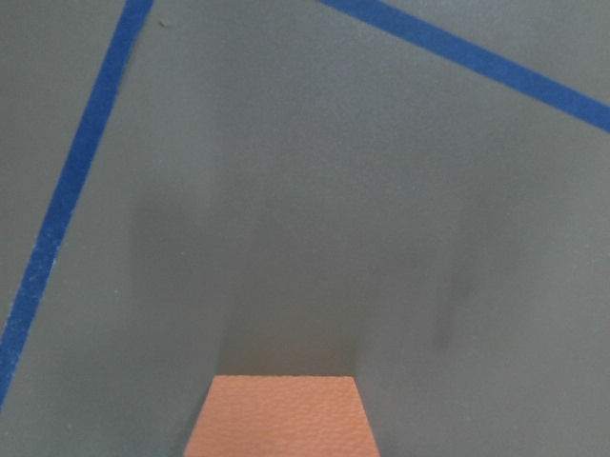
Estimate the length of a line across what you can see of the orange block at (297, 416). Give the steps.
Actual size ≈ 5.9 cm
Opposite edges: (199, 416), (365, 416)
Apparent size = 365 - 199 = 166 px
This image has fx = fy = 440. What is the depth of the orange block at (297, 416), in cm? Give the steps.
Distance = focal length * actual size / apparent size = 440 * 5.9 / 166 = 15.6 cm
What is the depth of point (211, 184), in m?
0.18
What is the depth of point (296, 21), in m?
0.18
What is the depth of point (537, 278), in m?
0.19
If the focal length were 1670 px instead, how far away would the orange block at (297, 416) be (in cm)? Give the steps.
Distance = focal length * actual size / apparent size = 1670 * 5.9 / 166 = 59.4 cm
